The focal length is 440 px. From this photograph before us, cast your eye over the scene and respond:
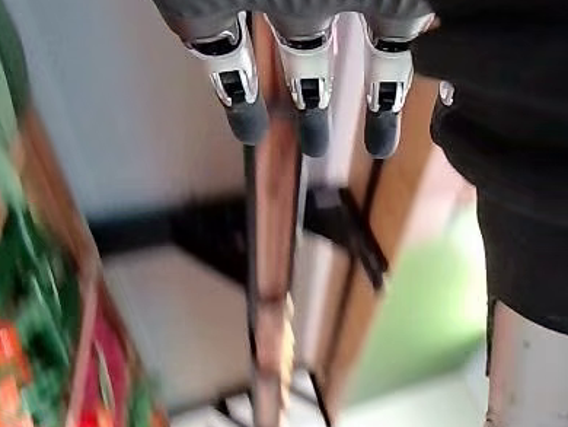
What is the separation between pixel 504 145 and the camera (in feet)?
0.202

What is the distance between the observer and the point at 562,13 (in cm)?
4.6

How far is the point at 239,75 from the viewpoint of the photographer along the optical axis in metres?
0.155

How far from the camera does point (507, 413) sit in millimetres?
88

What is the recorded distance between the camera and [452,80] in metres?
0.062

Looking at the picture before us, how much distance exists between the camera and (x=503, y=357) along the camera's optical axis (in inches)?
3.29

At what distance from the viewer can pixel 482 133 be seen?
0.212 feet

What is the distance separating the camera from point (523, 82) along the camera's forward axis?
52mm

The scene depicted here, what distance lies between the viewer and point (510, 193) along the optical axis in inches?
2.44

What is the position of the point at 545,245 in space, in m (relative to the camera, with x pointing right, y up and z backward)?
(0.041, -0.005, -0.064)

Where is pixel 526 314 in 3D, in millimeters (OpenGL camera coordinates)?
(44, -18, -73)

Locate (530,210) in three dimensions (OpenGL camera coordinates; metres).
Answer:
(0.037, 0.001, -0.061)

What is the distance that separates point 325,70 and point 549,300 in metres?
0.123

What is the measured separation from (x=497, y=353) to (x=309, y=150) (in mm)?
137

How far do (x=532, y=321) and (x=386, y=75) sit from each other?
0.109 meters

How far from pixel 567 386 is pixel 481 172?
47 millimetres
